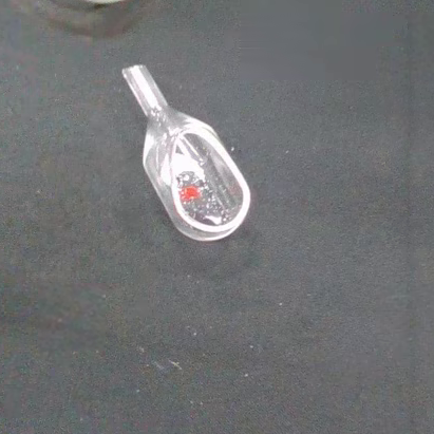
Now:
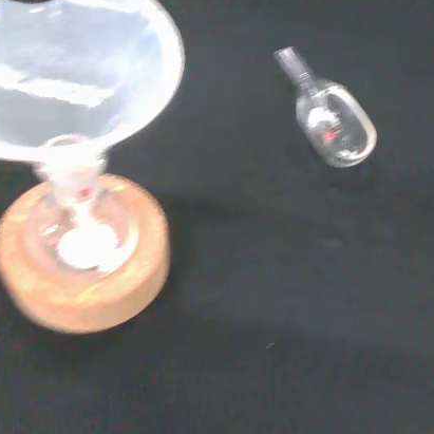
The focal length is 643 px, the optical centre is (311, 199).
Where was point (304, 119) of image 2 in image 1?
[154, 169]
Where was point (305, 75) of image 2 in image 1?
[158, 105]
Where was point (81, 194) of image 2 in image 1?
out of view
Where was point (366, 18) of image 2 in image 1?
[261, 30]
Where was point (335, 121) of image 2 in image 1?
[199, 174]
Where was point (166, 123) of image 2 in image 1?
out of view
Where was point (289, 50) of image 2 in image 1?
[141, 68]
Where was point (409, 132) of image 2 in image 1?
[307, 187]
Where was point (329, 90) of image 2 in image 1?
[189, 128]
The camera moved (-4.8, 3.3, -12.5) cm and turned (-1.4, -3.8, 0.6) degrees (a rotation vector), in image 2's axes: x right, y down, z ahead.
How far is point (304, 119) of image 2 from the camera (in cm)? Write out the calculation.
Match in image 1: (154, 169)
Lens distortion: small
With the camera's turn undone = (154, 169) rotated by (1.4, 3.8, -0.6) degrees = (198, 155)
Shift in x = 198 - 304 = -106 px
Pixels from centre = 198 - 311 = -113 px
Depth = (focal length * move right - pixels from centre * move ahead) / shift = (643 * (-4.8) - (-113) * (-12.5)) / (-106) = (-3086.4 - 1412.5) / (-106) = -4498.9 / (-106) = 42.4 cm
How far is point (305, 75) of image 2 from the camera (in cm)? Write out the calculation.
Match in image 1: (158, 105)
Lens distortion: small
With the camera's turn undone = (158, 105) rotated by (1.4, 3.8, -0.6) degrees = (201, 92)
Shift in x = 201 - 305 = -104 px
Pixels from centre = 201 - 311 = -110 px
Depth = (focal length * move right - pixels from centre * move ahead) / shift = (643 * (-4.8) - (-110) * (-12.5)) / (-104) = (-3086.4 - 1375) / (-104) = -4461.4 / (-104) = 42.9 cm
